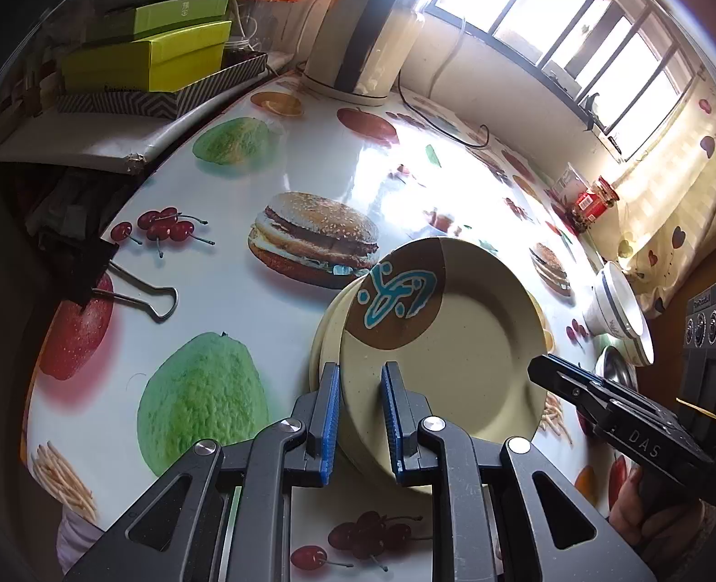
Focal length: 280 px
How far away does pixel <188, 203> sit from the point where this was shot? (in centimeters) 17.3 centimeters.
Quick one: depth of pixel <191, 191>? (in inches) 7.1 inches.
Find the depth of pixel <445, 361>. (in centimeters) 14.3 centimeters.
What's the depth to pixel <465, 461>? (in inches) 2.3 inches.
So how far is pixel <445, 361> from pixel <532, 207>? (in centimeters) 39.0 centimeters.
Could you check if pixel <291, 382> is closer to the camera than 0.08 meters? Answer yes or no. No.
